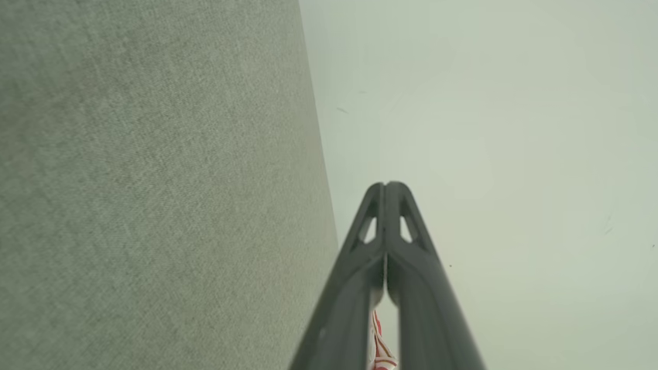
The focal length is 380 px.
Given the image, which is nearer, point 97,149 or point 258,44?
point 97,149

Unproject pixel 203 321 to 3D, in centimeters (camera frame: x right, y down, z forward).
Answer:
(-7.4, 8.2, 23.5)

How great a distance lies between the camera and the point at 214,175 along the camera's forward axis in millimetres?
241

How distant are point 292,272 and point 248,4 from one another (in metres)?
0.241

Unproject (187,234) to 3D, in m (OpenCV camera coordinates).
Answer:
(-0.076, 0.028, 0.218)

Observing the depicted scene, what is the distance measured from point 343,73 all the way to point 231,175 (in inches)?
14.93

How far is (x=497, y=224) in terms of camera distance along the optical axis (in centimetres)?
61.5

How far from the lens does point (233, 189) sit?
265 mm

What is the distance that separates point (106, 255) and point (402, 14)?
49.2 cm

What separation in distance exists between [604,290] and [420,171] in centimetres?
41.3

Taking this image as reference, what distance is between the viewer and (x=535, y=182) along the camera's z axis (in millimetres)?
565

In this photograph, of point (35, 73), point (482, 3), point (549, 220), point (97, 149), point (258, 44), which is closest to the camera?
point (35, 73)

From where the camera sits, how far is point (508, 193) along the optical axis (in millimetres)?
586

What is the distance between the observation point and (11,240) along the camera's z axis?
134 mm

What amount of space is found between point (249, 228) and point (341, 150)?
15.64 inches

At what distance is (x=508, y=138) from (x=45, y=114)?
56.0cm

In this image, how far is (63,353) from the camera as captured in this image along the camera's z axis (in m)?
0.152

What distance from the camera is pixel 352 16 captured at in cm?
54.1

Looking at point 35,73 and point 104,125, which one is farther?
point 104,125

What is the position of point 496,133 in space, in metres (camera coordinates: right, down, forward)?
(0.265, -0.081, 0.559)

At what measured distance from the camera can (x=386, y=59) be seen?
0.565 m

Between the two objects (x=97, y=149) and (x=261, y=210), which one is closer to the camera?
(x=97, y=149)

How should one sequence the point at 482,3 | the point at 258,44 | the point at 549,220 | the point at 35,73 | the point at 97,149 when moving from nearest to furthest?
the point at 35,73 → the point at 97,149 → the point at 258,44 → the point at 482,3 → the point at 549,220
